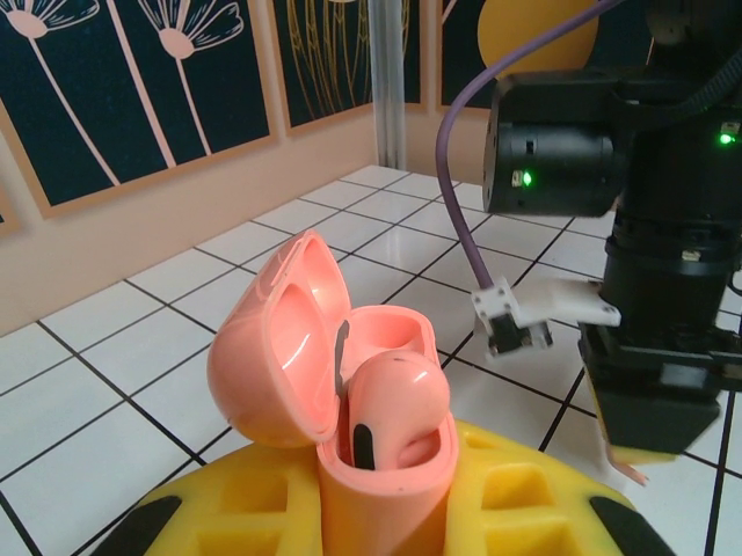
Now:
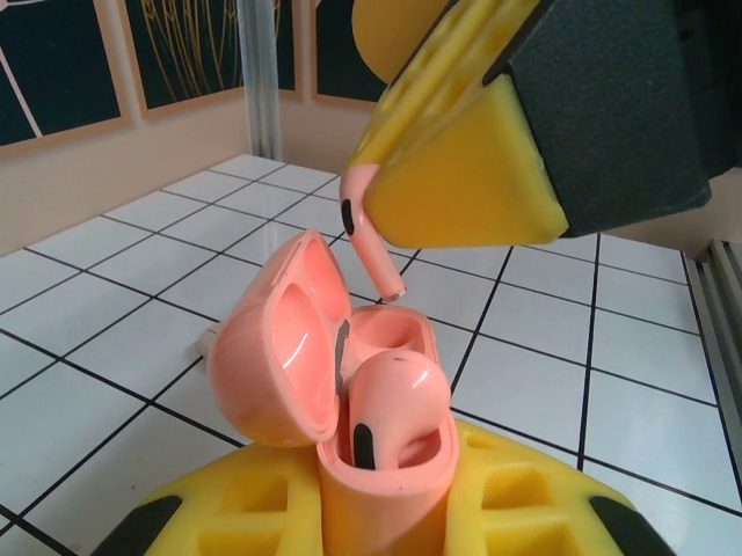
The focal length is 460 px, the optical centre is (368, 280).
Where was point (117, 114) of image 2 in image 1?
[267, 133]
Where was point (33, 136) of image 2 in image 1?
[204, 154]
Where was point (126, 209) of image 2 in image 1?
[271, 215]
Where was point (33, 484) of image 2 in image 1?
[205, 431]
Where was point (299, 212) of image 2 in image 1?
[422, 217]
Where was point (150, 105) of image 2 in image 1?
[293, 124]
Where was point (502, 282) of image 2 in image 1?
hidden
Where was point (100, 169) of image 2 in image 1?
[252, 181]
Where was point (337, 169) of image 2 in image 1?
[460, 177]
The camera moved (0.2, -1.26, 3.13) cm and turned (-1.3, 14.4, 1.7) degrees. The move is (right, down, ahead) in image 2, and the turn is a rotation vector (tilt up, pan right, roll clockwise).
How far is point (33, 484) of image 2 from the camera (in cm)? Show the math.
Same point in image 1: (205, 431)
Lens distortion: small
Without the rotation = (205, 431) rotated by (1.3, -14.4, -1.7) degrees = (66, 446)
Parallax in y = 446 - 484 = -38 px
Pixels from centre = 446 - 280 = 166 px
Depth = (focal length * move down - pixels from centre * move ahead) / parallax = (460 * (-1.26) - 166 * 3.13) / (-38) = (-579.6 - 519.58) / (-38) = -1099.18 / (-38) = 28.9 cm
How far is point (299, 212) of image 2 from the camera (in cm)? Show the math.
Same point in image 1: (422, 217)
Lens distortion: small
Without the rotation = (422, 217) rotated by (1.3, -14.4, -1.7) degrees = (304, 206)
Parallax in y = 206 - 212 = -6 px, too small to triangulate
Depth ~ 63.0 cm
